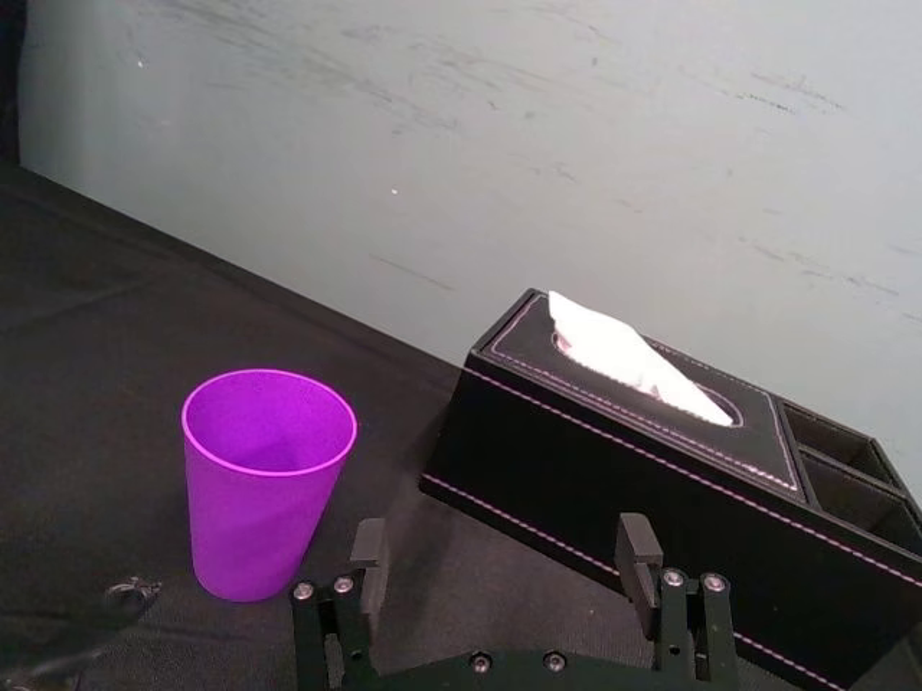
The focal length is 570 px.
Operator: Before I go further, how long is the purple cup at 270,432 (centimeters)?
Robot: About 9.3 centimeters
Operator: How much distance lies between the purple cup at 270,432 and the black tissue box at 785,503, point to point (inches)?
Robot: About 9.1 inches
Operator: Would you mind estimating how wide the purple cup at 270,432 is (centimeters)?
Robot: About 5.4 centimeters
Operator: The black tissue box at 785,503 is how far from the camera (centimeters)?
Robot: About 25.2 centimeters
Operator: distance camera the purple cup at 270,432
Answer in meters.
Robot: About 0.250 meters
